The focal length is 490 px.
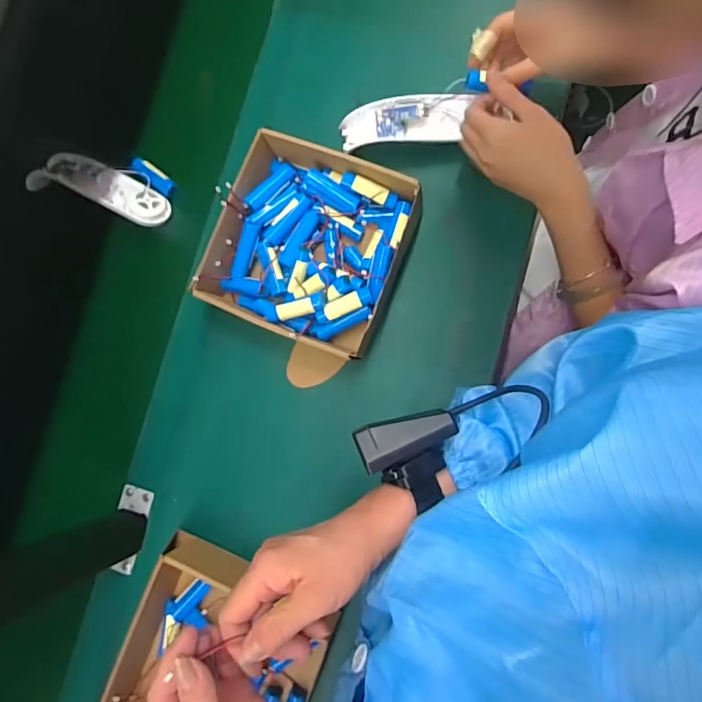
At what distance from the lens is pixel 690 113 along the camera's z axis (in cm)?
38.5

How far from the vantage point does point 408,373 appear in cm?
54.4

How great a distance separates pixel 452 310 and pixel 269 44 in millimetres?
390

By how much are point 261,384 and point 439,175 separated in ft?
1.035

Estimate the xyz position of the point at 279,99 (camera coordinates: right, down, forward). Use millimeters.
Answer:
(-86, -304, 584)

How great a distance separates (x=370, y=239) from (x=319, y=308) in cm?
9.9

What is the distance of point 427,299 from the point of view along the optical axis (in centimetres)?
54.2

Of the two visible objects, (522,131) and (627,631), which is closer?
(627,631)

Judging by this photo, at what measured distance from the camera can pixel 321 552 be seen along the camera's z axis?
0.311 metres

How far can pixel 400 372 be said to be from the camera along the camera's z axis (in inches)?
21.51

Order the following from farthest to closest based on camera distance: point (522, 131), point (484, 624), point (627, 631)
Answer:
point (522, 131), point (484, 624), point (627, 631)

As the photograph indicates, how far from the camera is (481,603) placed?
216mm

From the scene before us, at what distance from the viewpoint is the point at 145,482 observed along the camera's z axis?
0.592 metres

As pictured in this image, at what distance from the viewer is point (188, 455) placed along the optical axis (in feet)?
1.934

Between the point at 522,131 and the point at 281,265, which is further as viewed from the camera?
the point at 281,265

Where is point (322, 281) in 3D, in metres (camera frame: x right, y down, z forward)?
(-0.030, -0.073, 0.506)

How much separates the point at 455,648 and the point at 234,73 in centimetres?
68.1

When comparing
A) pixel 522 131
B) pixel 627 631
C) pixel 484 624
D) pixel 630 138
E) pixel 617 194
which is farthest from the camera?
pixel 630 138

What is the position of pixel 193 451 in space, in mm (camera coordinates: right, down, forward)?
(-188, 120, 589)

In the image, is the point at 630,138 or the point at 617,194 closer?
the point at 617,194

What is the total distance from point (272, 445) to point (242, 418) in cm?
5.0

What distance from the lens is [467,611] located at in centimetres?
21.8

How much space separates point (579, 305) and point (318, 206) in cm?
29.0
